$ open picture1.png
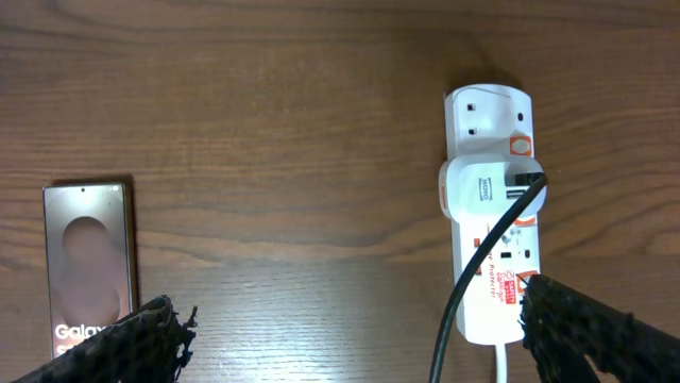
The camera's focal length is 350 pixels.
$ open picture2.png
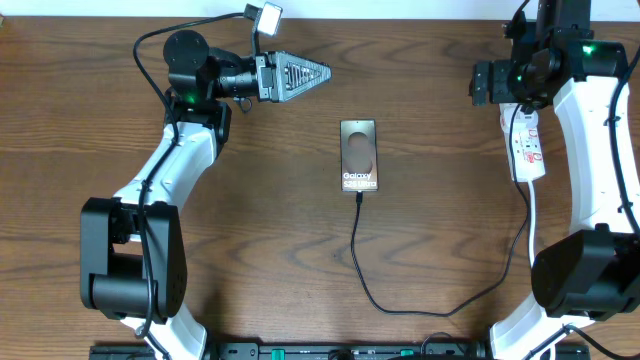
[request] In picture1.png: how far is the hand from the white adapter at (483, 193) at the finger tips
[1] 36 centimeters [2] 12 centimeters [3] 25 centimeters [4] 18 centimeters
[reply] [4] 18 centimeters
